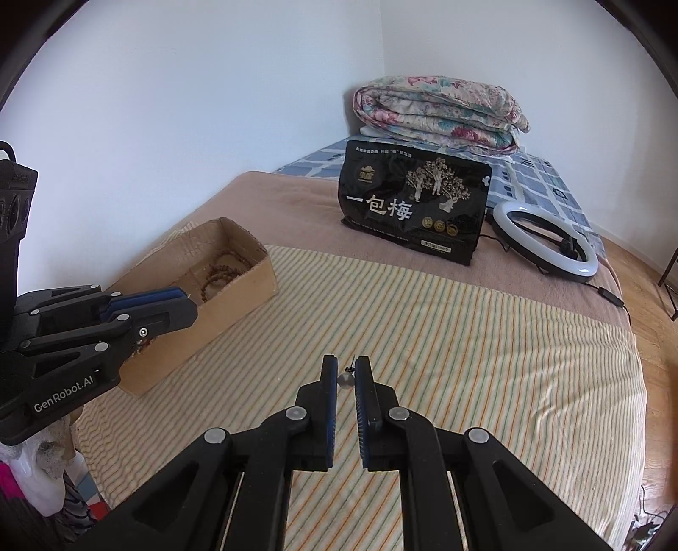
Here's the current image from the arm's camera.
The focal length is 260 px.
What's the range from the camera to the box seen at (237, 293) (millimeters)?
282
Is pixel (493, 264) at a shallower depth than pixel (290, 357)?
No
Pixel (193, 156) is it farther from camera than pixel (352, 292)?
Yes
Distance of pixel (290, 357) relative to the box seen at (237, 293) (millimeters)?
94
Is pixel (177, 348) farther from the camera than pixel (393, 395), or is it the other way around?
pixel (177, 348)
